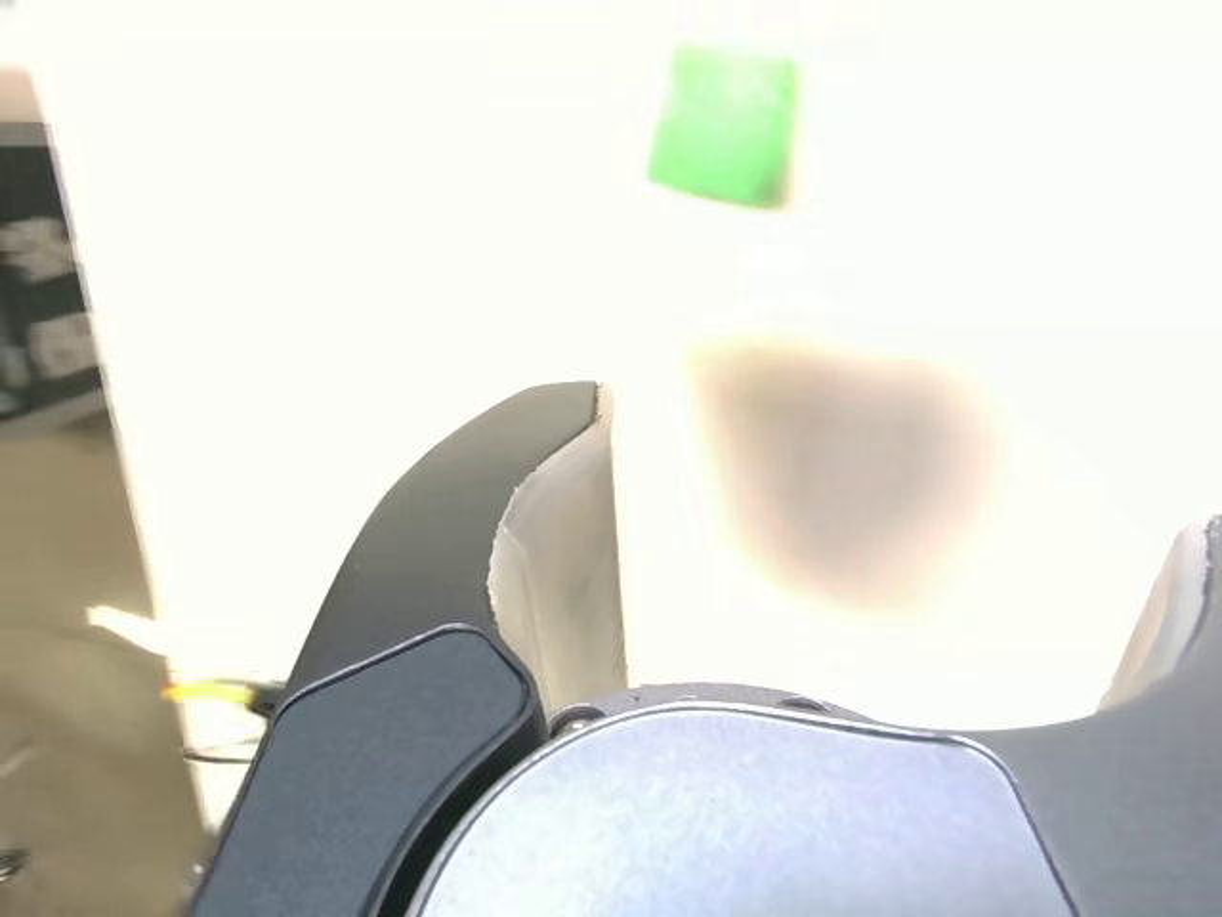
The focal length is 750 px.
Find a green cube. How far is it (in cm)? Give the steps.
Pixel: (722, 138)
Opposite edges: (664, 118), (790, 135)
Size in the image = √((790 - 664)² + (135 - 118)²) = 127 px
True size ≈ 4.3 cm
Depth = focal length · true size / size in the image = 750 · 4.3 / 127 = 25.4 cm
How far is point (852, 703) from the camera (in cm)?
32.0
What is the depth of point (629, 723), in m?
0.06
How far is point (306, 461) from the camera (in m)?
0.34
